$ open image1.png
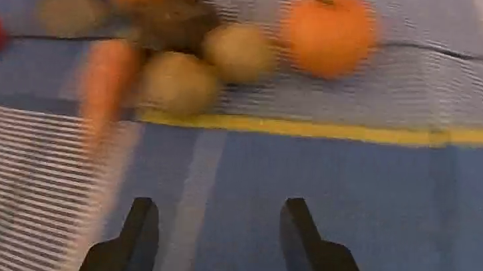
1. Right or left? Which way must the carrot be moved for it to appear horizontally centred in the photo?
Right
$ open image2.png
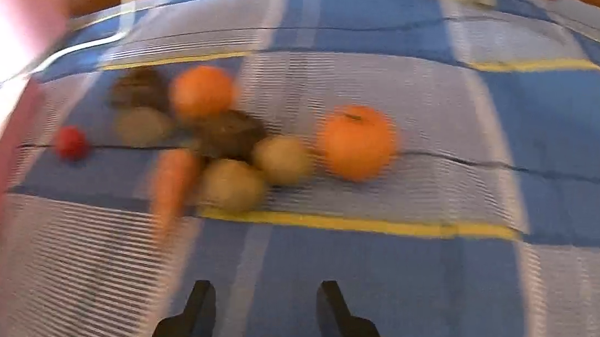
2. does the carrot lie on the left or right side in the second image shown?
Left
